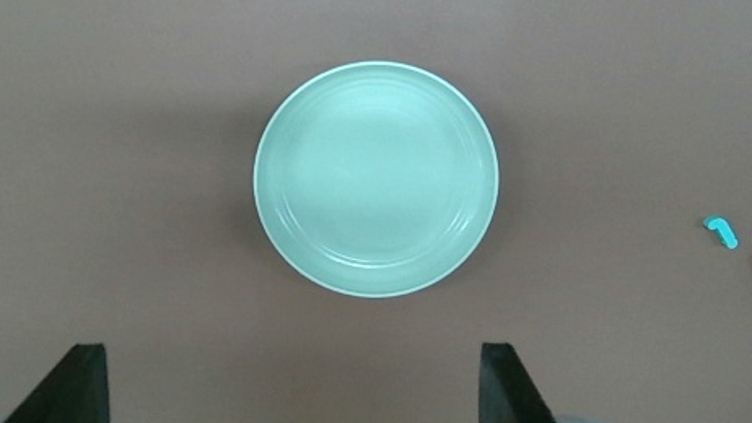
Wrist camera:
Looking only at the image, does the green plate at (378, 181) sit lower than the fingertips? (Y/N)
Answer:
N
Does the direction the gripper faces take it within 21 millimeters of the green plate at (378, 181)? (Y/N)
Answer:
N
